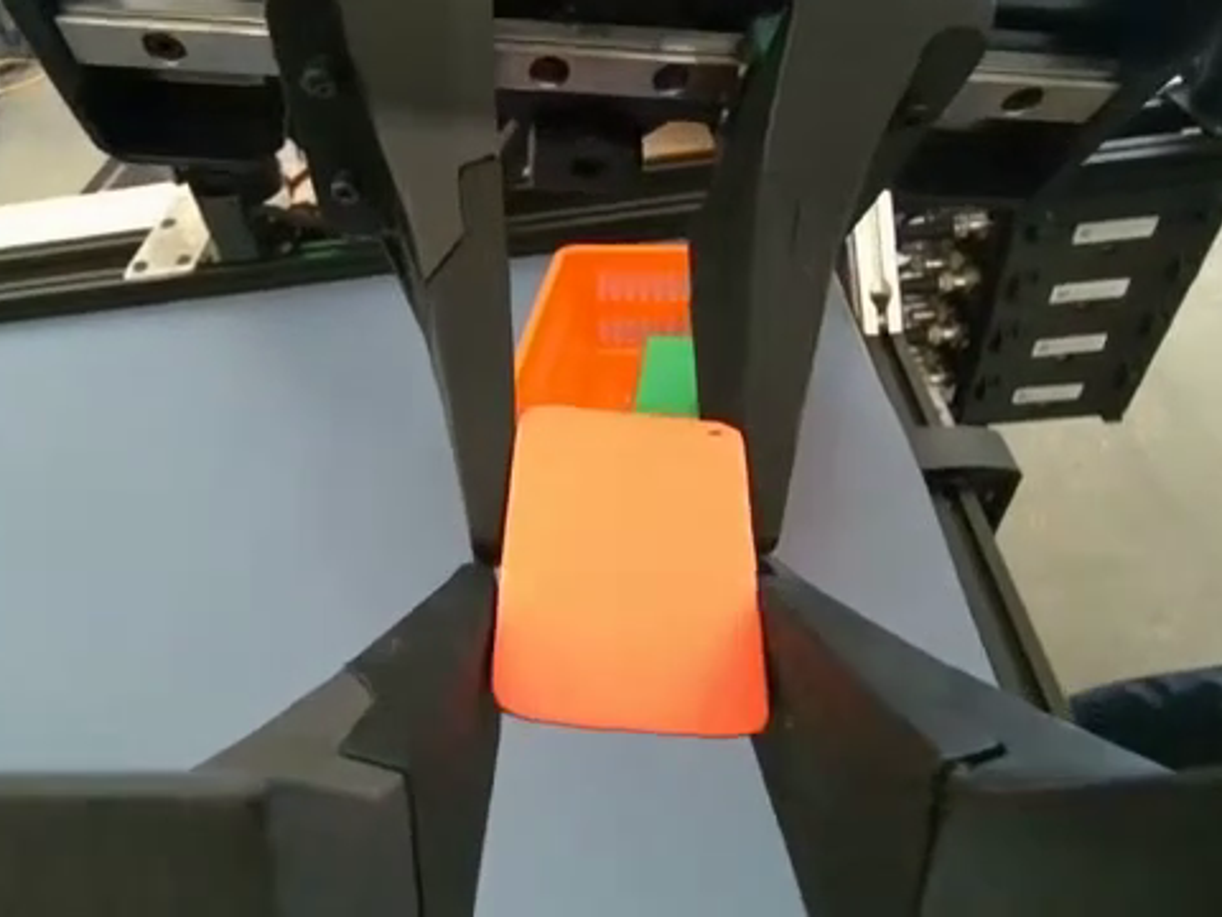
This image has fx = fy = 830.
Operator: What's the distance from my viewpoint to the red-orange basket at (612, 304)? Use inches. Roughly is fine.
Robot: 17 in
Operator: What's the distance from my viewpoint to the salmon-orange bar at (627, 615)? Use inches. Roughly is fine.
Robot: 4 in
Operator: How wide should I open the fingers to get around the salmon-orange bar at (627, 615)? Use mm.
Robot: 31 mm
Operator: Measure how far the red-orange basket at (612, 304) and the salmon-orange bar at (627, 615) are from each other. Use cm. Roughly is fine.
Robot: 34 cm
